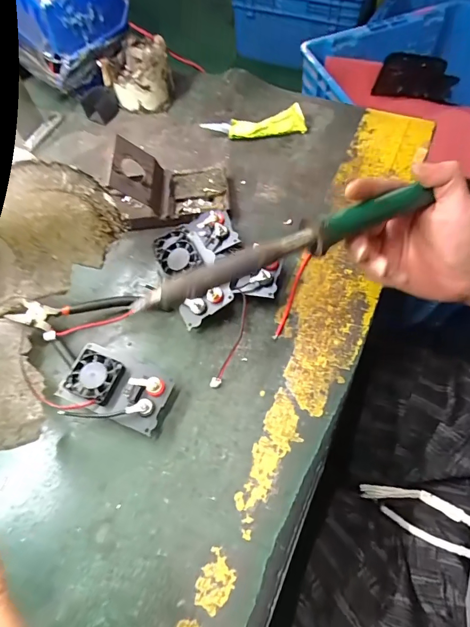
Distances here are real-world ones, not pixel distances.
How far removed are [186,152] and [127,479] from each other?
39.5 centimetres

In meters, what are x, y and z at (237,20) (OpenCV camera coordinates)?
(0.010, -1.262, 1.680)

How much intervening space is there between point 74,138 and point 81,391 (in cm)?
37.6

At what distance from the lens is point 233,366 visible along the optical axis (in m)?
0.370

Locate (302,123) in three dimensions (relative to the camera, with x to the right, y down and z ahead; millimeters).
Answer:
(87, -245, 504)

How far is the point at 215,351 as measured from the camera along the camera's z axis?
38.2 centimetres

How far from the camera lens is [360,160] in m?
0.484

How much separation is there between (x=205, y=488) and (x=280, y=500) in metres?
0.062

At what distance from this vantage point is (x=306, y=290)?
40.5 cm

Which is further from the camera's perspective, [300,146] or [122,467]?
[300,146]

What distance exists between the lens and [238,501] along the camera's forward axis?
1.039ft

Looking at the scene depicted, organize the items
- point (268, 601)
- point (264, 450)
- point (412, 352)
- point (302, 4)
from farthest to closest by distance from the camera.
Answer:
point (302, 4)
point (412, 352)
point (264, 450)
point (268, 601)

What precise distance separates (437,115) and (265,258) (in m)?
0.822

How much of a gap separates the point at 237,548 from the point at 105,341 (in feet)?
0.722

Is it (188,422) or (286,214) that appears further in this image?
(286,214)

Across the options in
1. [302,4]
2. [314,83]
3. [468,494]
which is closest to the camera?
[468,494]

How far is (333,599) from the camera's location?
0.361m

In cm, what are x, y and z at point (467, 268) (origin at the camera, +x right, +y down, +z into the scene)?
(18.4, -3.6, 30.9)

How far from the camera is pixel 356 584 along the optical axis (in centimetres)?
36.4

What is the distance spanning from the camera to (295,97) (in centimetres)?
54.7

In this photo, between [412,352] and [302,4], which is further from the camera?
[302,4]

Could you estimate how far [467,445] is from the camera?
0.394 metres

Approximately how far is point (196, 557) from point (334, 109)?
53.9 cm
